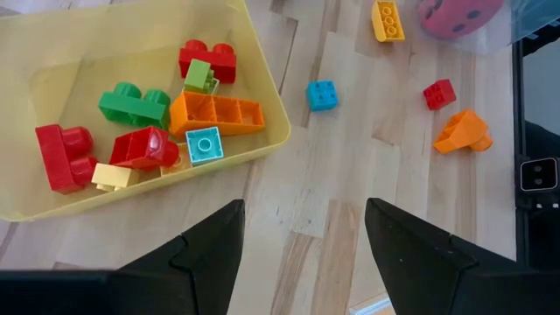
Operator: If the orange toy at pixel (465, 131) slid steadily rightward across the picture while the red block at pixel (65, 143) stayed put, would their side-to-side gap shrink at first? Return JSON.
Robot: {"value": "no"}
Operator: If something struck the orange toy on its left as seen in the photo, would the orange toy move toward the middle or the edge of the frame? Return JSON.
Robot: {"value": "the edge"}
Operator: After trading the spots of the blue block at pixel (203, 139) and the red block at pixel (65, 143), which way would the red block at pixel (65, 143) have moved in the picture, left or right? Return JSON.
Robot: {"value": "right"}
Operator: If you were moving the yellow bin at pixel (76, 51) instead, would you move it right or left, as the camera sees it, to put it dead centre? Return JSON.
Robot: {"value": "right"}
